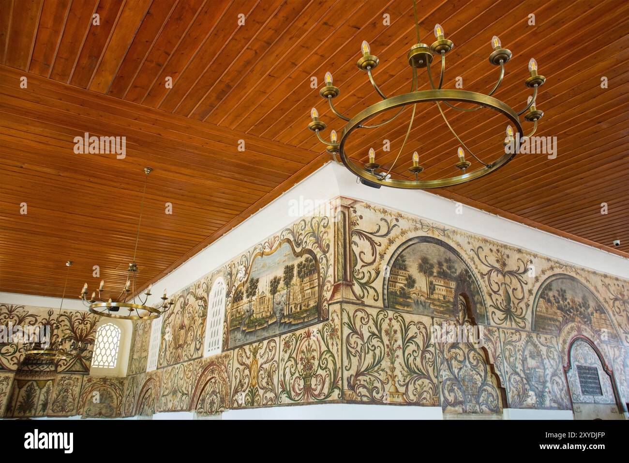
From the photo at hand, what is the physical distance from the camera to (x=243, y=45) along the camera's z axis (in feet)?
11.2

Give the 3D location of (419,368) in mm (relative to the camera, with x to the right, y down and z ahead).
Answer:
(1126, 1468, 4812)

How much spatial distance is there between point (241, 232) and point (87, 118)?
293cm

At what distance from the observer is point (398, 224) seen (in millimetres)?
5383

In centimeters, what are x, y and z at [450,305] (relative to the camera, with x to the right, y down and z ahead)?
(165, 90, 546)

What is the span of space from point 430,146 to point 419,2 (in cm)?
193

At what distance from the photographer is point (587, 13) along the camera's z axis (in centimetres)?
314

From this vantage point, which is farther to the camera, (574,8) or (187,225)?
(187,225)

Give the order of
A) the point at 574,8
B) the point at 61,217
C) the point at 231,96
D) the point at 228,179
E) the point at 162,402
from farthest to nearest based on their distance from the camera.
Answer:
the point at 162,402 → the point at 61,217 → the point at 228,179 → the point at 231,96 → the point at 574,8

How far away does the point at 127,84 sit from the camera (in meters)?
3.85

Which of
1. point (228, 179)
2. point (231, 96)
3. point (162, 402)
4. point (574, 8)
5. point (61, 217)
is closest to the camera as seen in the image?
point (574, 8)

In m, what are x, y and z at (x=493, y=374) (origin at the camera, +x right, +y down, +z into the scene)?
(2.16, 1.73, 5.45)

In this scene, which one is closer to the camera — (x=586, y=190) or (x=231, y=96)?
(x=231, y=96)

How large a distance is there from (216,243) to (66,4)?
4.88m

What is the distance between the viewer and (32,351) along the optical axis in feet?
28.3

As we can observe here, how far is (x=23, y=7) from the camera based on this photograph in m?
2.99

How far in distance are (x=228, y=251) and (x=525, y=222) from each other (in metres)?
4.55

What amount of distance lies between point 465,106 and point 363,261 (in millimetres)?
1862

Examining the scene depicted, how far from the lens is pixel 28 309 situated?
10.5 m

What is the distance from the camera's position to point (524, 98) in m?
4.04

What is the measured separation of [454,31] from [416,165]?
114 centimetres

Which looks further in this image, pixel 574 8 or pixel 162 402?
pixel 162 402

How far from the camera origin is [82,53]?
3.47m
